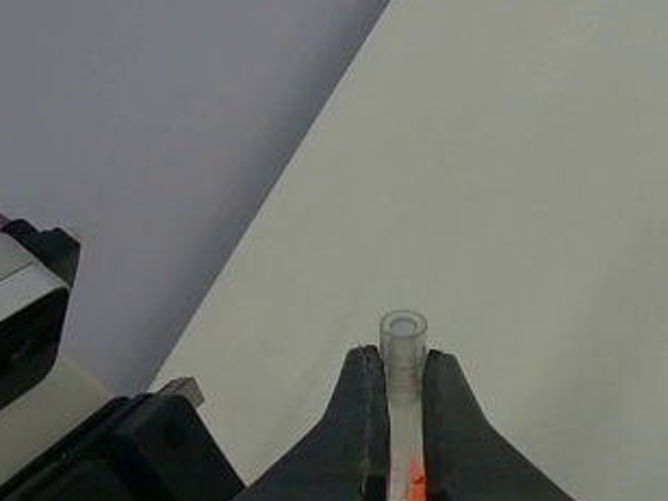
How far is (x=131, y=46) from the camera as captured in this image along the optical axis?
73.2 cm

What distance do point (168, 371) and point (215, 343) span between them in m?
0.06

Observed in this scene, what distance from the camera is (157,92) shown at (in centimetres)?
75.3

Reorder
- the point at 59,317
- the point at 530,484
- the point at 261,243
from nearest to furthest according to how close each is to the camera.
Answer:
the point at 530,484
the point at 59,317
the point at 261,243

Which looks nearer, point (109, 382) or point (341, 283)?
point (341, 283)

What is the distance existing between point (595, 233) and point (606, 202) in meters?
0.02

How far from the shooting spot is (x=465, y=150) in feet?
2.07

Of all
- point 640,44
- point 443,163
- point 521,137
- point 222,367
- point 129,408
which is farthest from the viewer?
point 222,367

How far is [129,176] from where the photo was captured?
757 millimetres

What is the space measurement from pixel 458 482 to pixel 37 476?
16.6 centimetres

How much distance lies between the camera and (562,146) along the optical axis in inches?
22.12

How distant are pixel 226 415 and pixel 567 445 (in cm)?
30.7

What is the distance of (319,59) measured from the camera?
83.2cm

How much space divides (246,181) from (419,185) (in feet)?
0.75

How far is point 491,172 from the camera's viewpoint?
0.60 metres

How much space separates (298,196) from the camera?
2.487 ft

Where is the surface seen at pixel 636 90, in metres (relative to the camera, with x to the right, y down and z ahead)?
(0.199, -0.106, 0.542)

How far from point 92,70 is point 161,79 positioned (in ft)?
0.20

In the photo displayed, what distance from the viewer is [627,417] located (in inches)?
17.00

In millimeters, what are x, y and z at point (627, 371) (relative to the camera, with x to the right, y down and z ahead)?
(159, 66, 445)

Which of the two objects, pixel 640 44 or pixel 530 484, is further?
pixel 640 44

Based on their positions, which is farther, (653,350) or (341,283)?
(341,283)

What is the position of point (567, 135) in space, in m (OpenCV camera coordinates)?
(0.158, -0.078, 0.564)
